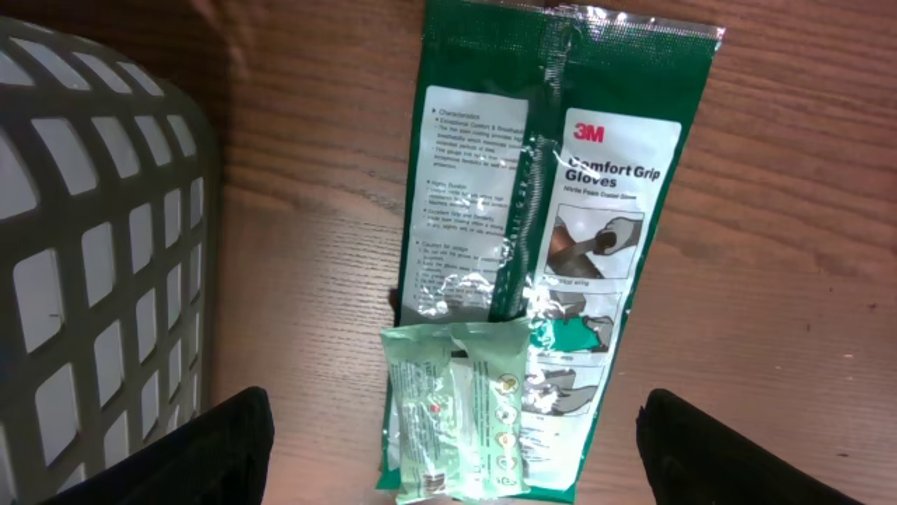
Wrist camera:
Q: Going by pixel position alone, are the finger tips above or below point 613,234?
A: below
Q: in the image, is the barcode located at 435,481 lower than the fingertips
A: yes
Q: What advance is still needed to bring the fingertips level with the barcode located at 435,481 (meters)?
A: 0.116 m
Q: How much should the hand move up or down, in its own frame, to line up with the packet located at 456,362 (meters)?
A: down by 0.091 m
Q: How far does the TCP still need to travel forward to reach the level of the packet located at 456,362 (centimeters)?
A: 12.7 cm
